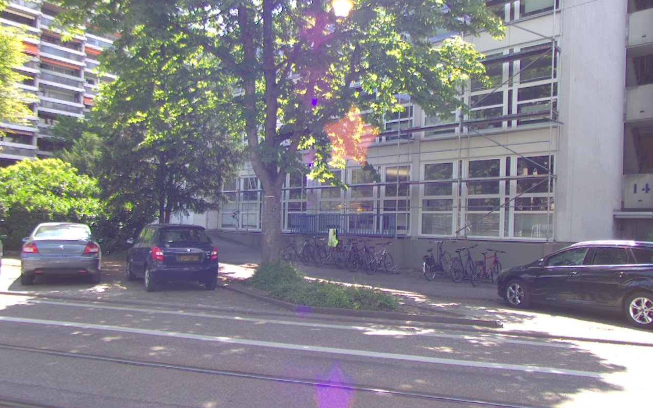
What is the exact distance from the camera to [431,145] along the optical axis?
20332mm

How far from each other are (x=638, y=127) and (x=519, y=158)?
10.8m

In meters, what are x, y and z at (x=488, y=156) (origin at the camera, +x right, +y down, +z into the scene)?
(5.83, -1.63, 18.91)

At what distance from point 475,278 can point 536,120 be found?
5.73 m

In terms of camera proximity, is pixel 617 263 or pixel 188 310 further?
pixel 617 263

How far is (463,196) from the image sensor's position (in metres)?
19.4

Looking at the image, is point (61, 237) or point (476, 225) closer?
point (61, 237)

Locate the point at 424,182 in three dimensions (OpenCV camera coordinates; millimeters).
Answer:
(3846, -804, 20545)

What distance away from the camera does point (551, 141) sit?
58.8 feet

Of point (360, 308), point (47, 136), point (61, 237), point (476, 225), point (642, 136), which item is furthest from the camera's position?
point (47, 136)

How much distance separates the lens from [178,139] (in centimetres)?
1523

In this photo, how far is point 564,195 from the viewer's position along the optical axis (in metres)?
17.1

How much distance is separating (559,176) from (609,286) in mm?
8141

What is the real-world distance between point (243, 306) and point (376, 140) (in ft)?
46.0

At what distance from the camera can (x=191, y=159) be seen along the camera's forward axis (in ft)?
56.6

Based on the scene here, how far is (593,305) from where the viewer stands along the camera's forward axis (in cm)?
1000

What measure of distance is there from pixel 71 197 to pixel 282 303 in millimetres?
13309

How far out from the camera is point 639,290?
927cm

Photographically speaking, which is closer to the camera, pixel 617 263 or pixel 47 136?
pixel 617 263

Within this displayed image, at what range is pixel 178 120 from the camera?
678 inches

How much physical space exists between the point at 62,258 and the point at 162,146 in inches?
188

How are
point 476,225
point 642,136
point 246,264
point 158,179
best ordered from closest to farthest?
point 158,179, point 246,264, point 476,225, point 642,136

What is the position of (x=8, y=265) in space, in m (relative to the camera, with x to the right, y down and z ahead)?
(-10.32, 1.93, 16.07)
